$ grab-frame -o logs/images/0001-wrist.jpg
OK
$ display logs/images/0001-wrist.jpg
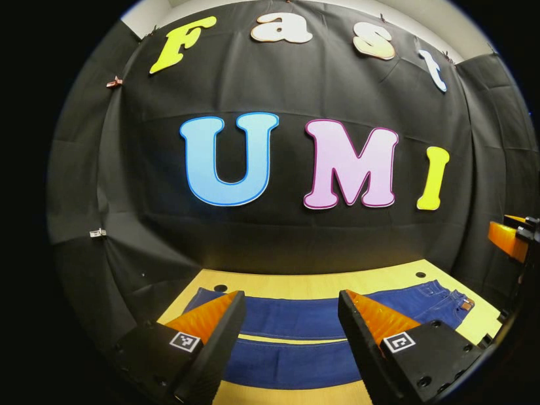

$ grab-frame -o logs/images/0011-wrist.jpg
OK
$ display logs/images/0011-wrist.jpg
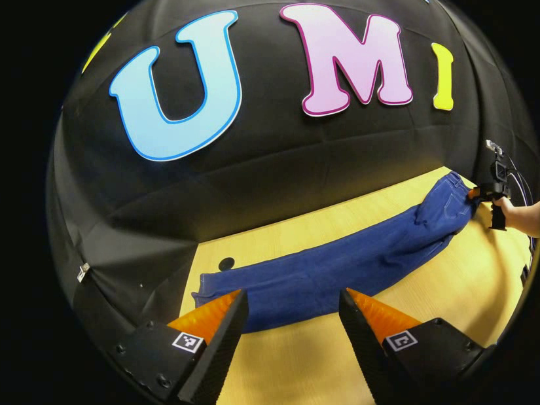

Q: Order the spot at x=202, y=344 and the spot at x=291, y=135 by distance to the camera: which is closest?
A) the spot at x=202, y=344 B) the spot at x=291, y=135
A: A
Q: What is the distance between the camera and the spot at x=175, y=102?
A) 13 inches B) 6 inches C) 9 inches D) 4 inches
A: A
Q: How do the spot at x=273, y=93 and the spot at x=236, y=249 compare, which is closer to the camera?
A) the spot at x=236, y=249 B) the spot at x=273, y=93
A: B
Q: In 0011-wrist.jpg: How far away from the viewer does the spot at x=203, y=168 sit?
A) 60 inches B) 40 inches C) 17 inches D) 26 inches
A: C
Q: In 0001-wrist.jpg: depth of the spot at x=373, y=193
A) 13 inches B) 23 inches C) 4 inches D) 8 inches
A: B
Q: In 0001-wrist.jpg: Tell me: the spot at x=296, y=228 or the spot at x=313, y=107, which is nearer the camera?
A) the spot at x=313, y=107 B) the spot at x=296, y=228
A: A
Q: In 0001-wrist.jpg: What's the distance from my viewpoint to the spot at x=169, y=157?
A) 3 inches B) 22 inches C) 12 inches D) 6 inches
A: B
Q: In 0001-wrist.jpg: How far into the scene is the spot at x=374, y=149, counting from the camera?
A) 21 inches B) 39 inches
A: A
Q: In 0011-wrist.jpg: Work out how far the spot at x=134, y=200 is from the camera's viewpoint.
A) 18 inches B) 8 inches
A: A
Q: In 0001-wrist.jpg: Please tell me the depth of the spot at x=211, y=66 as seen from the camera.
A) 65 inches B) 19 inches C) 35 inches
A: B
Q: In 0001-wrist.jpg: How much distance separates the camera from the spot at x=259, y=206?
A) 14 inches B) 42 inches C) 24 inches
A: C
